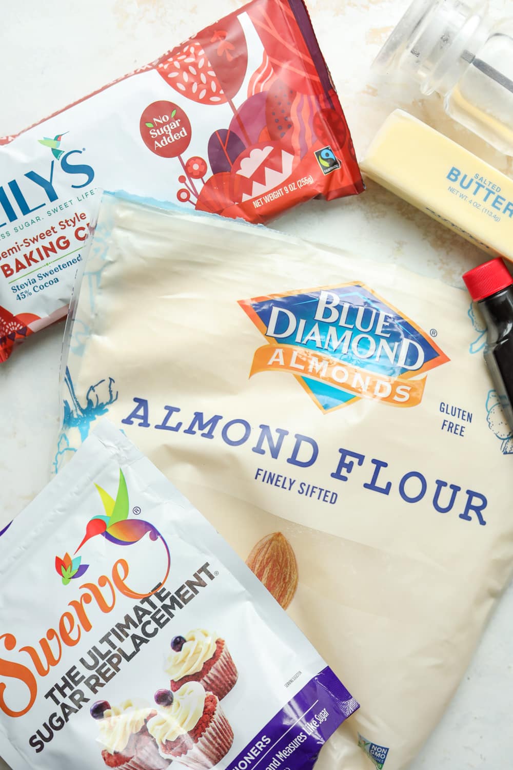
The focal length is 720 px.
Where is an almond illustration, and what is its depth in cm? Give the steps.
Location: (275, 566)
Edges: (265, 536), (288, 606)
Size in pixels = sqrt((288 - 265)**2 + (606 - 536)**2) = 74 px
Actual size ~ 3.7 cm
Distance = focal length * actual size / size in pixels = 720 * 3.7 / 74 = 36.0 cm
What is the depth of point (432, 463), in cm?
36.9
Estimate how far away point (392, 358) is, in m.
0.38
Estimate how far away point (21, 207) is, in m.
0.39
